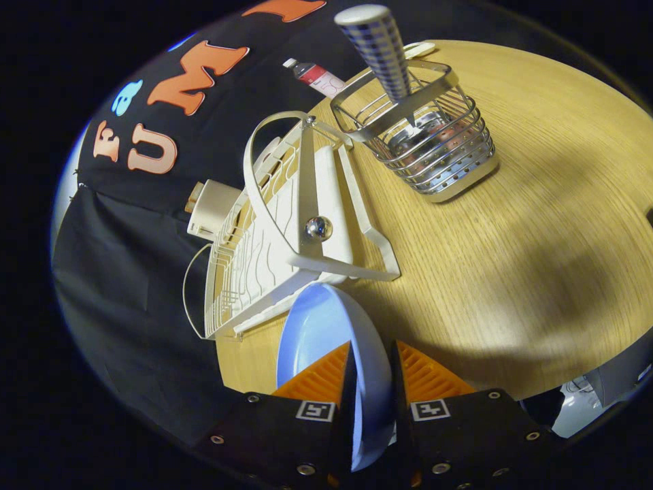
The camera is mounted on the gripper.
[INFO] larger camera distance the wooden table at [542, 225] or the cream-coloured block at [211, 207]: the cream-coloured block
[INFO] the white dish rack at [270, 231] distance from lens: 4.9 inches
[INFO] camera depth of the point at [443, 375]: 3.2 inches
[INFO] the point at [534, 283] camera depth: 3.6 inches
[INFO] the point at [241, 292] depth value: 17.1 inches
[INFO] range to the point at [280, 380]: 8.5 inches
[INFO] more distant of the point at [203, 303] / the point at [352, 290]: the point at [203, 303]
